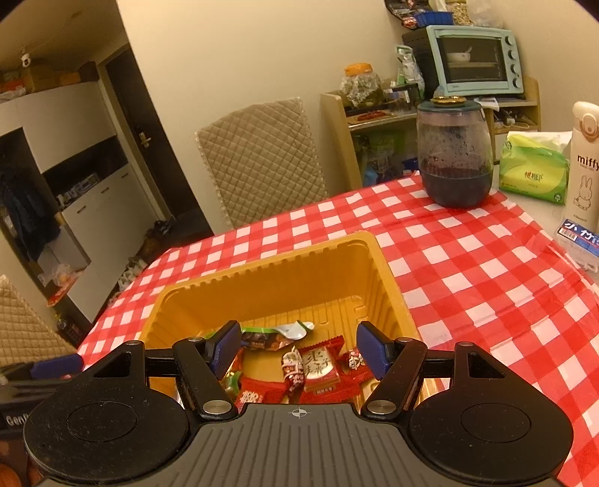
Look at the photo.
[request] what is distance between pixel (122, 59) and pixel (253, 137)
Measure in meters. Format: JSON
[reply] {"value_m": 2.687}
[request] Is pixel (284, 398) farther from the camera than pixel (134, 256)? Format: JSON
[reply] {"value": false}
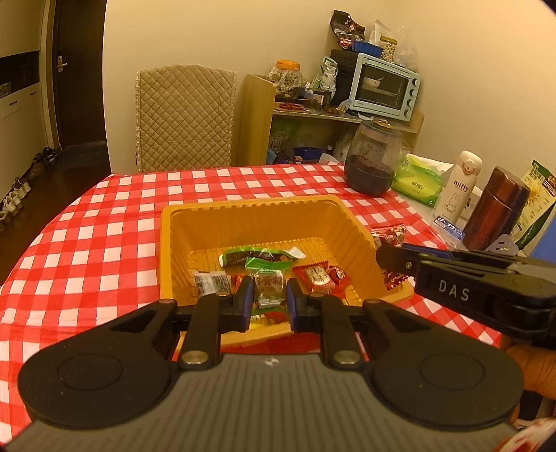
[request] what is distance between pixel (362, 104) and pixel (182, 234)
Measure in meters. Format: JSON
[reply] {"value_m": 1.162}
[request] Is pixel (182, 234) farther from the camera than pixel (149, 152)? Format: JSON
[reply] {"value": false}
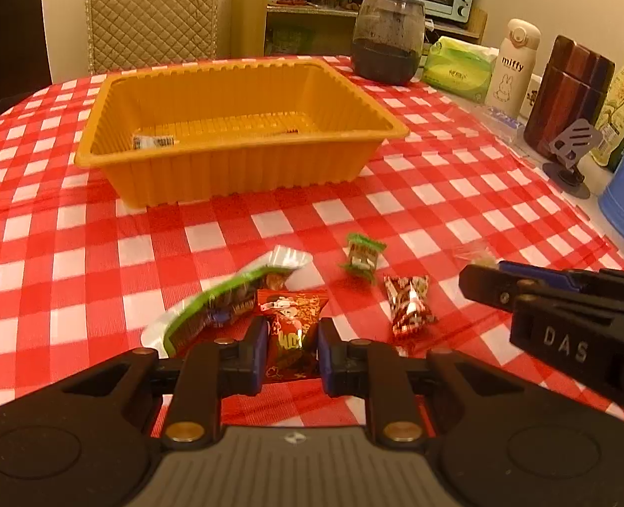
[request] what is distance between pixel (267, 209) and pixel (577, 140)
Measure in meters. Format: JSON
[reply] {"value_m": 0.448}
[request] Is pixel (267, 209) farther from the camera than pixel (376, 289)? Format: JSON
[reply] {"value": true}
